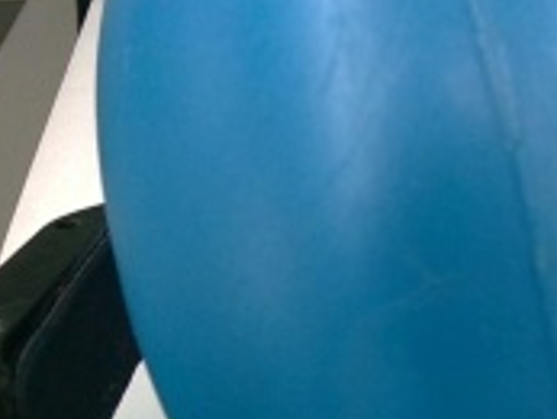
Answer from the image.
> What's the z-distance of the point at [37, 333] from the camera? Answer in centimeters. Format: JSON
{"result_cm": 7.2}
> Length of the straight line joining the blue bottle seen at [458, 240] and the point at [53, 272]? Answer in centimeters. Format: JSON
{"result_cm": 5.4}
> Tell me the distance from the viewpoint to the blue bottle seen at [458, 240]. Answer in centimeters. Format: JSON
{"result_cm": 4.0}
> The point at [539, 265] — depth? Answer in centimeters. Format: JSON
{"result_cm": 4.0}
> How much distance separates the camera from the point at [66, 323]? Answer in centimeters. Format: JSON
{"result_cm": 7.7}
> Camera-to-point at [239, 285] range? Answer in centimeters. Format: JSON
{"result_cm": 4.4}
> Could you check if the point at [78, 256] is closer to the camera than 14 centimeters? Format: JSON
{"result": true}
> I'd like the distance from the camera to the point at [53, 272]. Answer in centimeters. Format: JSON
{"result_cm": 8.0}
